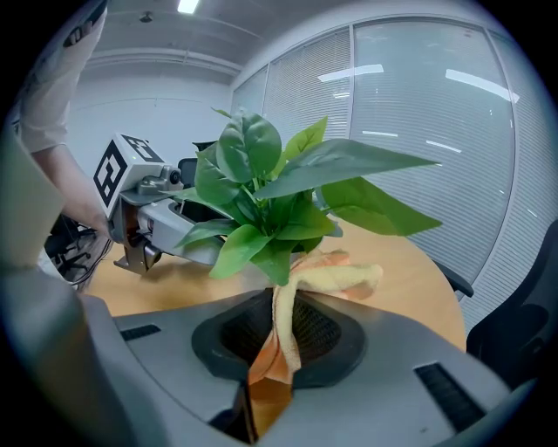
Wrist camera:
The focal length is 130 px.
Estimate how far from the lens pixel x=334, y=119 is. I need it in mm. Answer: 783 millimetres.
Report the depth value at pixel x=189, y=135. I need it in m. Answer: 1.79 metres.
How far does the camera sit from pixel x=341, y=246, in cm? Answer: 33 centimetres.
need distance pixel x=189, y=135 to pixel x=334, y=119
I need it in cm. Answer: 235 centimetres.
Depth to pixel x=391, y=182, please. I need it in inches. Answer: 25 inches.
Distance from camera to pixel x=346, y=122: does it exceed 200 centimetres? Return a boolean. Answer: False
